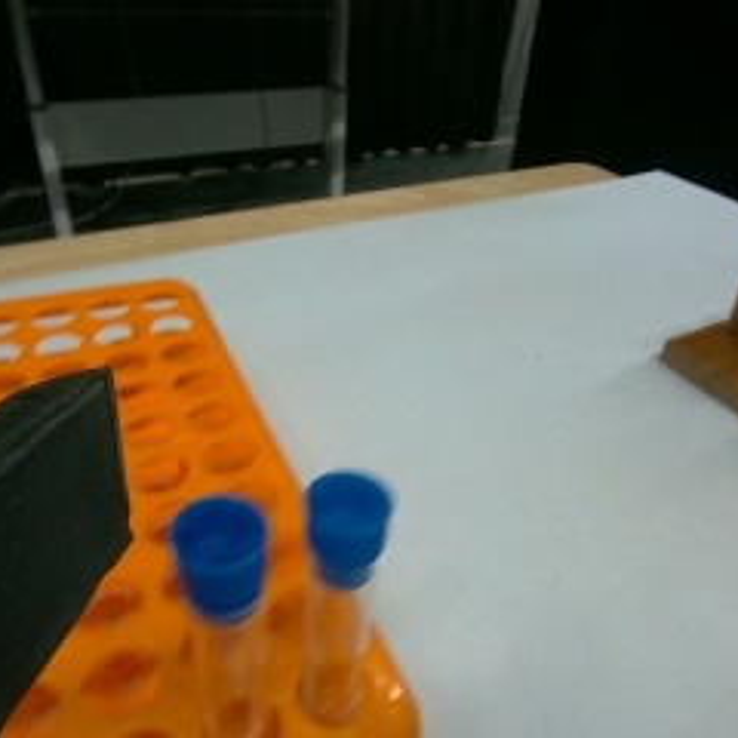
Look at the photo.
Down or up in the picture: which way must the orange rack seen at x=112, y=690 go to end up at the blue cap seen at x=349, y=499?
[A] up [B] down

[A]

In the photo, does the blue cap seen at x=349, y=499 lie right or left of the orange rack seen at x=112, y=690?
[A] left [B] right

[B]

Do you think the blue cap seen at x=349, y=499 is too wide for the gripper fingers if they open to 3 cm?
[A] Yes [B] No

[B]

